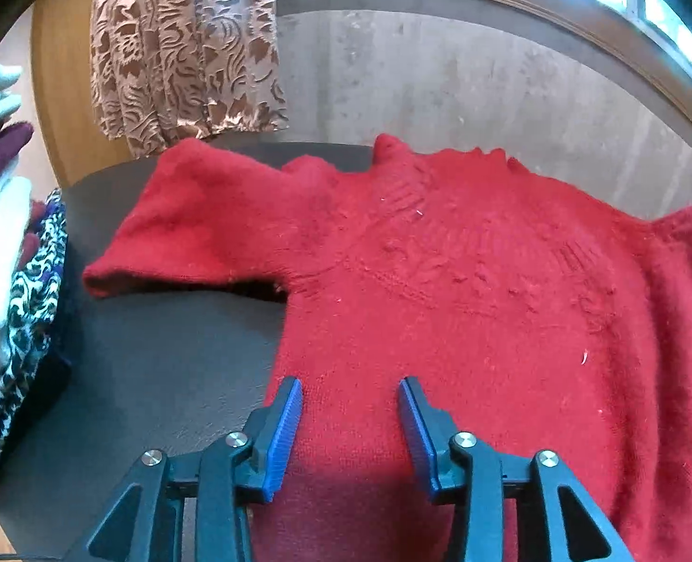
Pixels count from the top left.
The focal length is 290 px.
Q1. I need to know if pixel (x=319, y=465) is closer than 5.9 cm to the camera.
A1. No.

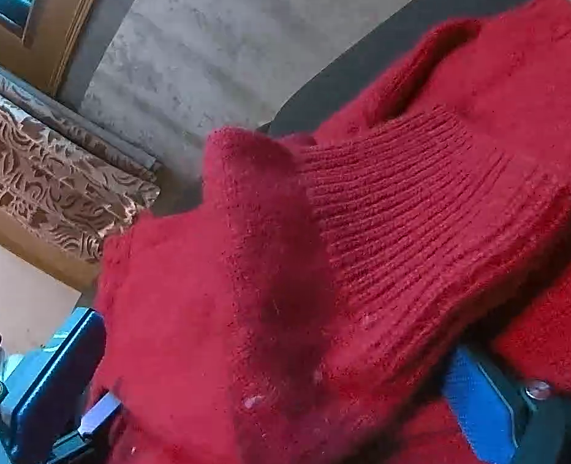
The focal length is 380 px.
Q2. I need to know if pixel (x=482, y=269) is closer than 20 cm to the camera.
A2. Yes.

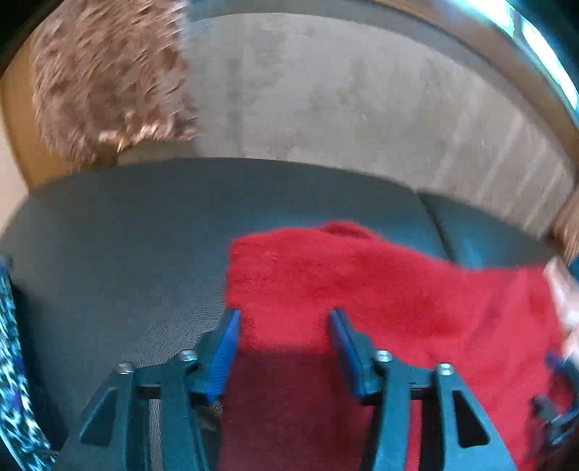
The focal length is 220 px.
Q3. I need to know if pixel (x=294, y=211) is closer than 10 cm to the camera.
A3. No.

